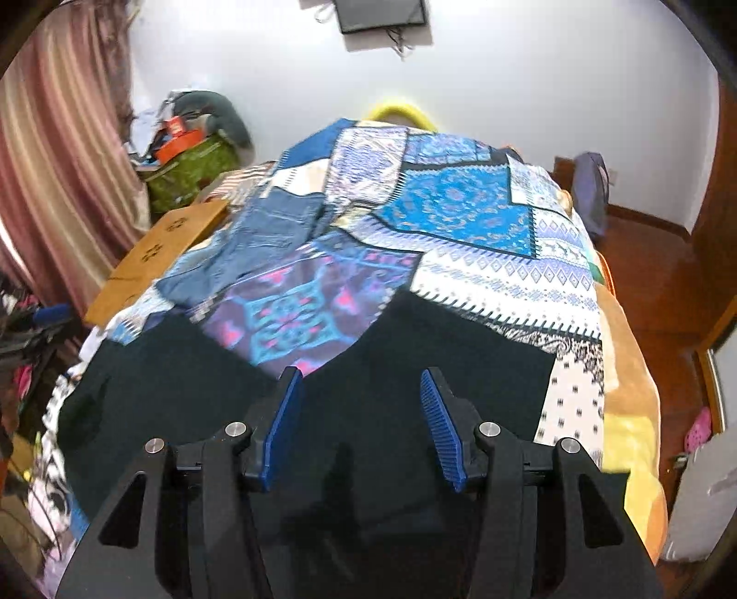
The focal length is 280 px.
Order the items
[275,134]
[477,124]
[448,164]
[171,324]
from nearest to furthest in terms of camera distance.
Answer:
[171,324]
[448,164]
[477,124]
[275,134]

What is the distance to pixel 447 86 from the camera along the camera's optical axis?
0.993 m

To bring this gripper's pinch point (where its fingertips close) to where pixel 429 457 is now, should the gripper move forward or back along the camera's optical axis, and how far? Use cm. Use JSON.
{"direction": "forward", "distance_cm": 4.0}

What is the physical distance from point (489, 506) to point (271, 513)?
163 millimetres

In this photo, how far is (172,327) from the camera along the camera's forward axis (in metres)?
0.254

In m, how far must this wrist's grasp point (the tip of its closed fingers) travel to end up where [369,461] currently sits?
0.080

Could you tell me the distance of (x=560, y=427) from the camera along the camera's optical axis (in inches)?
7.18

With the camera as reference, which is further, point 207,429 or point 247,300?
point 247,300

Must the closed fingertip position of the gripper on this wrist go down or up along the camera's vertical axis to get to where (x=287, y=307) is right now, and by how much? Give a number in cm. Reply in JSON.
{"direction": "up", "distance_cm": 3.5}

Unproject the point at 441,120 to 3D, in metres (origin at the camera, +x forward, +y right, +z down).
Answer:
(1.139, 0.398, -0.914)

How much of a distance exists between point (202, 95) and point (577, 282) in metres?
1.783

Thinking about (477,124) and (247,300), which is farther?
(477,124)

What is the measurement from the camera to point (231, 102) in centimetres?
122.2

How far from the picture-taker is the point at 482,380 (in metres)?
0.217

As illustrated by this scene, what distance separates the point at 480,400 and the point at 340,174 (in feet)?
1.728

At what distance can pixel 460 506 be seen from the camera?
0.144 metres

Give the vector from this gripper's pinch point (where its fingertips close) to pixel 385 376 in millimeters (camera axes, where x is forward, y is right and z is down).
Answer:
(91, 19, 19)

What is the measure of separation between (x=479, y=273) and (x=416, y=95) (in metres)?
1.244

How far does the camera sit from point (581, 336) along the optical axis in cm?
22.8

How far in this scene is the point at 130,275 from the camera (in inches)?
23.76

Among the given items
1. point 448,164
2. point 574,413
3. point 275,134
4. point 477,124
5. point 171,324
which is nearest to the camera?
point 574,413

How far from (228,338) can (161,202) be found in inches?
64.43

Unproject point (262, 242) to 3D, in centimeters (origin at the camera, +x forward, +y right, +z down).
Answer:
(48.5, -17.7, -11.5)

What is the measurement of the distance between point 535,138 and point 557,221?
1.159m

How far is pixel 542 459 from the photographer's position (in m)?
0.061

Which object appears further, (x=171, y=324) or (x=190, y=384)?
(x=171, y=324)

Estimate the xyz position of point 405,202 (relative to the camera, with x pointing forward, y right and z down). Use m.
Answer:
(0.403, 0.067, -0.155)
